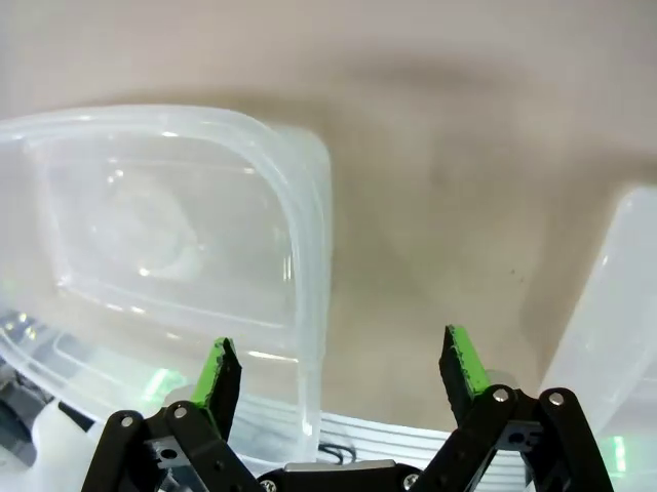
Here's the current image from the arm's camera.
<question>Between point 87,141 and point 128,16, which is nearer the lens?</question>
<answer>point 128,16</answer>
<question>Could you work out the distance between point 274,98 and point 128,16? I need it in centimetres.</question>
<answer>12.1</answer>
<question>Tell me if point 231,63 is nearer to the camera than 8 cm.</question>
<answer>no</answer>
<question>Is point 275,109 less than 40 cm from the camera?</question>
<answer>yes</answer>
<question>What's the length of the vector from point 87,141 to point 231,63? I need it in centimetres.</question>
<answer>13.8</answer>
